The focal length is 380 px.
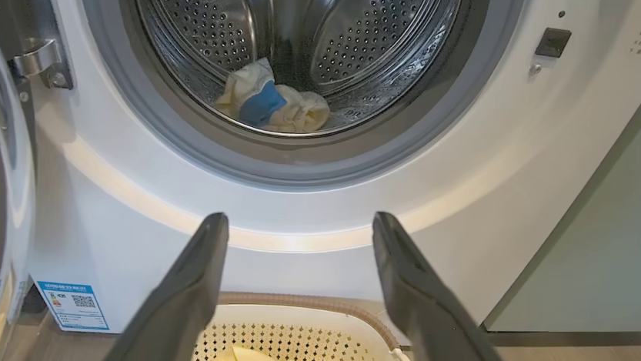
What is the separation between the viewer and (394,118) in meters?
0.393

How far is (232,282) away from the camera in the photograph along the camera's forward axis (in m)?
0.460

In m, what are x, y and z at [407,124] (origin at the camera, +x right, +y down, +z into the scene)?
(0.084, -0.054, 0.366)

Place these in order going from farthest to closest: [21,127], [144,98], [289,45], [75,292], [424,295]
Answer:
[289,45] → [75,292] → [144,98] → [21,127] → [424,295]

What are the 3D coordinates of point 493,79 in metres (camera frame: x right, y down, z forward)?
(0.150, -0.087, 0.328)

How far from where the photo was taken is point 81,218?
1.248 ft

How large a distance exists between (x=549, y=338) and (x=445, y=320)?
0.746 m

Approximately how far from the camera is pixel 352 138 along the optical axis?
16.19 inches

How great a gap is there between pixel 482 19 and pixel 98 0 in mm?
299

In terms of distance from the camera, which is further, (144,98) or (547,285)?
(547,285)

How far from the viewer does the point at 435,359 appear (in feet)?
0.221

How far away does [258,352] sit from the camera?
502mm

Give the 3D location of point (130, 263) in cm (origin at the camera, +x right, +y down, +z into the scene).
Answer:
(-22.1, 9.7, 42.9)

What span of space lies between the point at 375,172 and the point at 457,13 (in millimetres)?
166

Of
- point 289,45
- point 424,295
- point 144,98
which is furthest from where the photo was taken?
point 289,45

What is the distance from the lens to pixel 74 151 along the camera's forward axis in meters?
0.338

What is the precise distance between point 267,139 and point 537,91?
10.67 inches

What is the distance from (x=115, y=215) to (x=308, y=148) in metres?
0.215

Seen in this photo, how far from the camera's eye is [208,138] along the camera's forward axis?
1.166ft

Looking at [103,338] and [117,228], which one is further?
[103,338]

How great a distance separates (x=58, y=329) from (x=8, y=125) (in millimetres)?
538

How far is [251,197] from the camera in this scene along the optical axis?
401mm

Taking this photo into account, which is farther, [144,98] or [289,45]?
[289,45]
